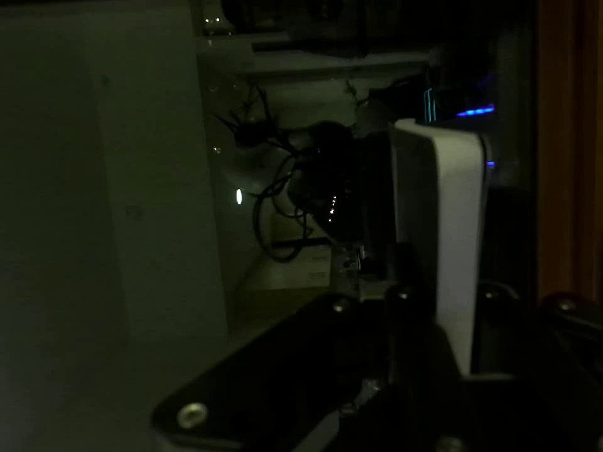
Seen from the camera, the surface at (261, 296) lies at a depth of 16.1 feet.
Seen from the camera, the surface at (68, 242) lies at a depth of 11.8 feet.
Seen from the camera, the surface at (88, 381) lies at a depth of 11.7 feet.
